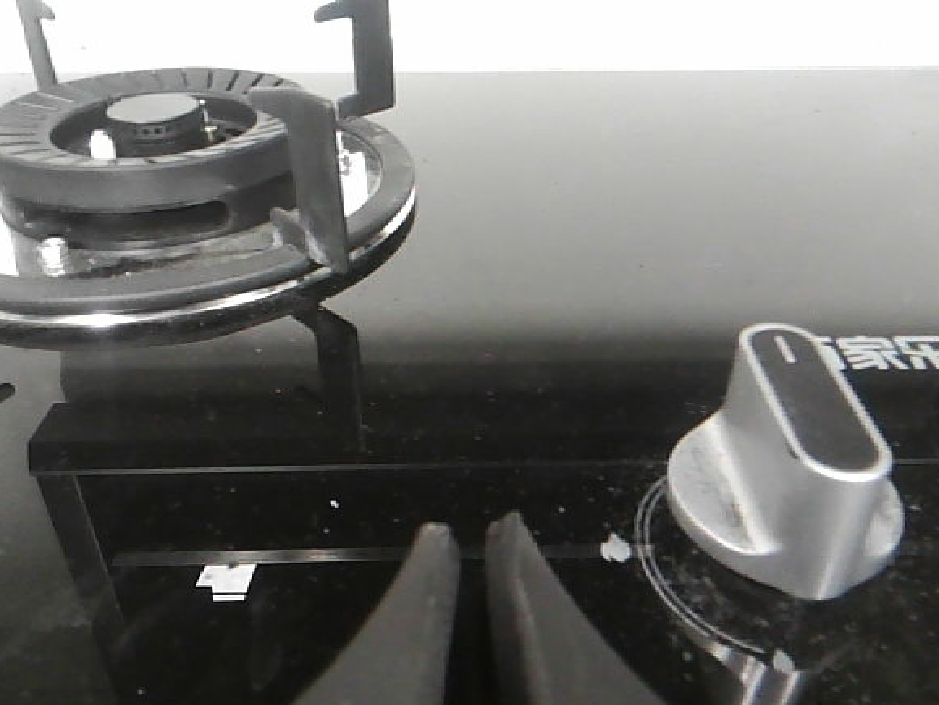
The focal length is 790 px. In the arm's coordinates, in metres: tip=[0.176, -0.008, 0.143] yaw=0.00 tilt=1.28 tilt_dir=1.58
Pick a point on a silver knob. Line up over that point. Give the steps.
Silver knob: pixel (783, 492)
Spot straight below the gripper: (466, 697)
Offset right in the image ≈ 0.052 m
Offset up in the image ≈ 0.020 m
Image right, in the arm's axes = (cos(yaw), sin(yaw)) = (cos(0.00), sin(0.00)) = (1.000, 0.000)
Image up, in the arm's axes = (-sin(yaw), cos(yaw)) = (0.000, 1.000)
Move = offset right × image right + offset up × image up = 0.052 × (1.000, 0.000) + 0.020 × (0.000, 1.000) = (0.052, 0.020) m
Goal = tip + move = (0.176, -0.008) + (0.052, 0.020) = (0.228, 0.012) m
Distance to move = √(0.052² + 0.020²) = 0.056 m
Lined up already (within 0.02 m)? 0.056 ≥ 0.02, so no
